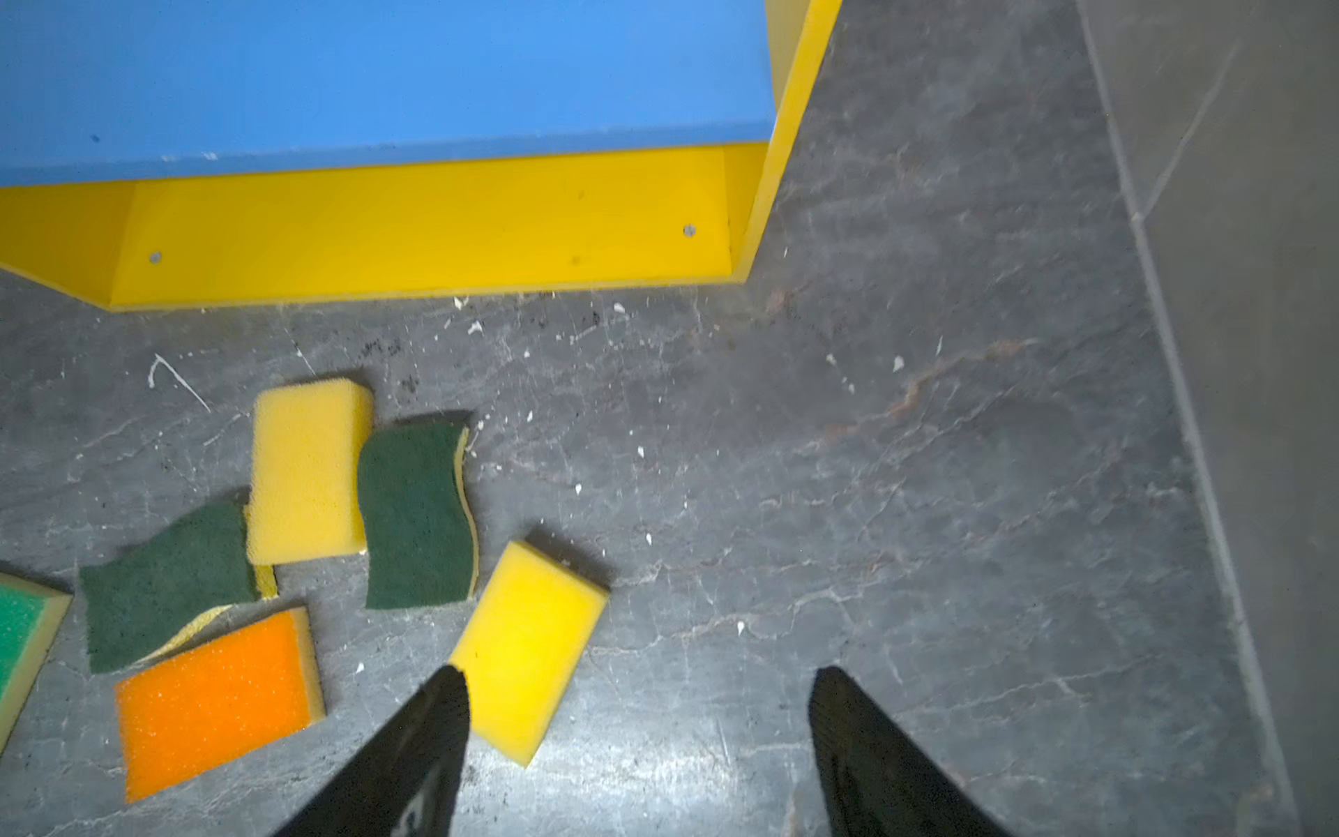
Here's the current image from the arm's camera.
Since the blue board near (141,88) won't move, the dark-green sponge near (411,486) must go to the left in the image to meet it.
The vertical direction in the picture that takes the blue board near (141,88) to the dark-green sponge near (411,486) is down.
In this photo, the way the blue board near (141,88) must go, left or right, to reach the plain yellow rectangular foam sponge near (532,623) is right.
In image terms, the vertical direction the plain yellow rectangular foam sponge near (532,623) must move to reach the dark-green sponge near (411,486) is up.
